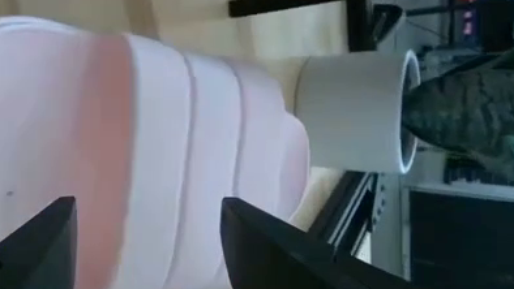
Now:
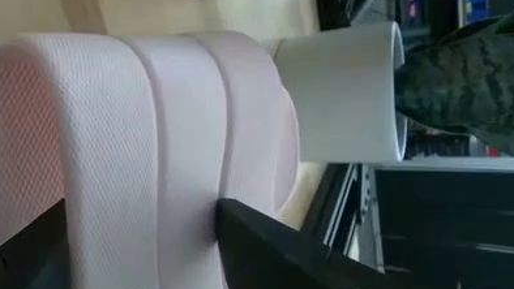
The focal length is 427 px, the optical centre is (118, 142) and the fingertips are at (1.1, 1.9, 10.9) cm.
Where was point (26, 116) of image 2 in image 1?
[109, 96]
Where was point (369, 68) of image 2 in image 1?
[380, 90]
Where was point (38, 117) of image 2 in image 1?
[116, 97]
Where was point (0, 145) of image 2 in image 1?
[91, 114]
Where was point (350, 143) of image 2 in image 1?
[360, 153]
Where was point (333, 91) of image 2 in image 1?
[348, 107]
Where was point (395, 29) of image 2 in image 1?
[411, 57]
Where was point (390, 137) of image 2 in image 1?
[394, 150]
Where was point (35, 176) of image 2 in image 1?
[106, 145]
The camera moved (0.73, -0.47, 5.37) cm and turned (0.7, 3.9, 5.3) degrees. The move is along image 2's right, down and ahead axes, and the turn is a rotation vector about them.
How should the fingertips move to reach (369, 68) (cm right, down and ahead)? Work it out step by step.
Same point in image 1: (380, 90)
Lens distortion: small
Corrected for the turn = (380, 90) rotated by (-0.7, -3.9, -5.3) degrees = (336, 75)
Parallax in x = 336 - 369 = -33 px
Pixels from centre = 336 - 118 = 218 px
Depth = (focal length * move right - pixels from centre * move ahead) / parallax = (427 * 0.73 - 218 * 5.37) / (-33) = (311.71 - 1170.66) / (-33) = -858.95 / (-33) = 26.0 cm
Right of the camera ≈ 15.5 cm
Down from the camera ≈ -4.6 cm
Offset = (right, down, depth) - fingertips = (15.5, -4.6, 26.0) - (1.1, 1.9, 10.9) = (14.4, -6.5, 15.1) cm
Would closing now pinch that exact spot? no
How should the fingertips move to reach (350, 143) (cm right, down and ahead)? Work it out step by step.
Same point in image 1: (360, 153)
Lens distortion: small
Corrected for the turn = (360, 153) rotated by (-0.7, -3.9, -5.3) degrees = (323, 137)
Parallax in x = 323 - 350 = -27 px
Pixels from centre = 323 - 118 = 205 px
Depth = (focal length * move right - pixels from centre * move ahead) / parallax = (427 * 0.73 - 205 * 5.37) / (-27) = (311.71 - 1100.85) / (-27) = -789.14 / (-27) = 29.2 cm
Right of the camera = (x - centre x) * depth / focal length = (350 - 118) * 29.2 / 427 = 15.9 cm
Down from the camera = (y - centre y) * depth / focal length = (143 - 142) * 29.2 / 427 = 0.1 cm
Offset = (right, down, depth) - fingertips = (15.9, 0.1, 29.2) - (1.1, 1.9, 10.9) = (14.8, -1.8, 18.3) cm
Would closing now pinch that exact spot? no
